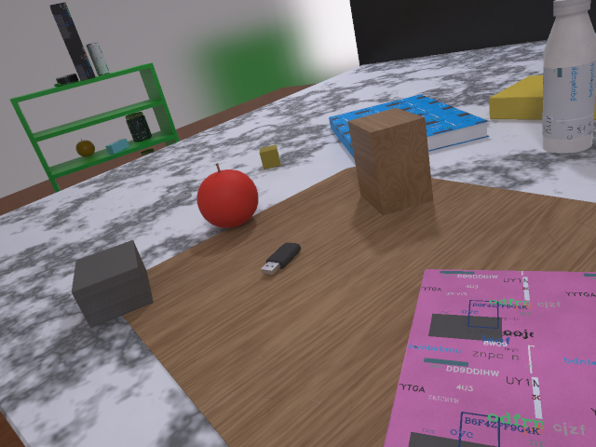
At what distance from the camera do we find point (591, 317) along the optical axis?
9.08 inches

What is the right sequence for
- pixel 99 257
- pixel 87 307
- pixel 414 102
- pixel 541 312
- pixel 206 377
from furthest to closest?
1. pixel 414 102
2. pixel 99 257
3. pixel 87 307
4. pixel 206 377
5. pixel 541 312

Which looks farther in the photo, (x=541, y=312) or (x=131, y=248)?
(x=131, y=248)

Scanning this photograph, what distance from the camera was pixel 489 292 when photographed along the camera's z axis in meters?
0.266

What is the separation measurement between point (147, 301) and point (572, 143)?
443mm

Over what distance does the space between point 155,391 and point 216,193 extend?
214 millimetres

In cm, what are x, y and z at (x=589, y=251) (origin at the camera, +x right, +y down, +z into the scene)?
(20.0, 1.9, 29.8)

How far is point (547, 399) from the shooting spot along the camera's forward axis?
0.636ft

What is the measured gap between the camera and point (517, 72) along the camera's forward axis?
0.848 metres

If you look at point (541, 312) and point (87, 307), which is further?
point (87, 307)

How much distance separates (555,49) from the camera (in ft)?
1.387

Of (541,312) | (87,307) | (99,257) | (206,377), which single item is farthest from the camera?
(99,257)

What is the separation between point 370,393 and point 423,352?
3.6 cm

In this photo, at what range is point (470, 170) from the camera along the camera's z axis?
0.471m

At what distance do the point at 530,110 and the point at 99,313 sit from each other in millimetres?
561

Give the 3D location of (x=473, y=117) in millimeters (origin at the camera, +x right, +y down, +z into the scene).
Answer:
(230, -139, 572)

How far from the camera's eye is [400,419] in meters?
0.201

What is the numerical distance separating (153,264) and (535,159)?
41.1 centimetres

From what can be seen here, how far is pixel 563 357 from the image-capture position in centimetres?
21.2

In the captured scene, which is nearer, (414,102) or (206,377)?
(206,377)

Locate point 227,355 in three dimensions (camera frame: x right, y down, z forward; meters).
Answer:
(-0.046, 0.087, 0.286)

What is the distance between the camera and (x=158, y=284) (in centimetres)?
39.5

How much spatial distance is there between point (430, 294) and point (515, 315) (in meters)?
0.050
